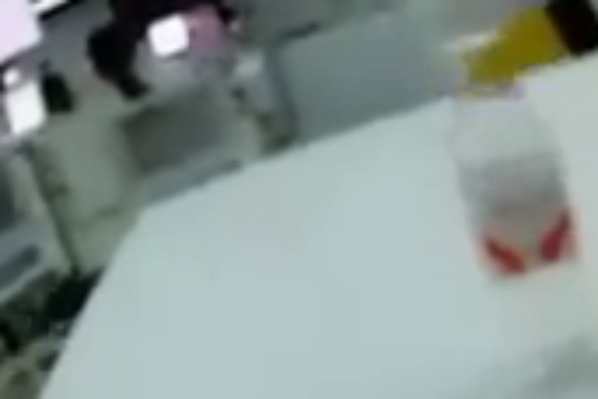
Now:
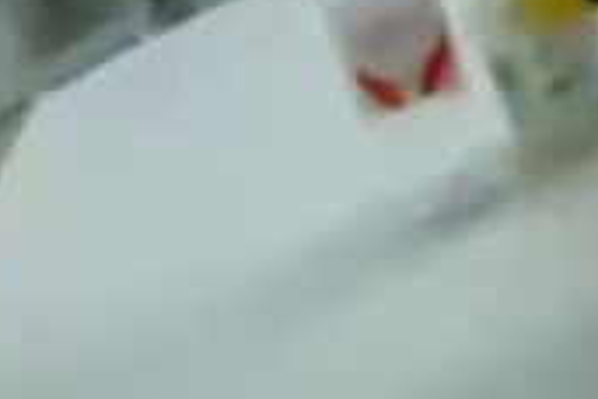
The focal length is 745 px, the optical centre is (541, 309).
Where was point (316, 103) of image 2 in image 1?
[429, 249]
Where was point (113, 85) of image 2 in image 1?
[224, 203]
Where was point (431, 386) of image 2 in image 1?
out of view
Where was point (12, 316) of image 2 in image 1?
out of view
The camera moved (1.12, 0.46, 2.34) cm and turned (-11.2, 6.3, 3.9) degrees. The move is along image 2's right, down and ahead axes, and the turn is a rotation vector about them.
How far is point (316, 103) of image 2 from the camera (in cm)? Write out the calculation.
In image 1: (429, 249)
Lens distortion: too large to triangulate
Depth by eye: about 54.1 cm
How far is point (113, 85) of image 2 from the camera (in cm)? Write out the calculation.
In image 1: (224, 203)
Lens distortion: too large to triangulate
Depth by eye: about 79.8 cm
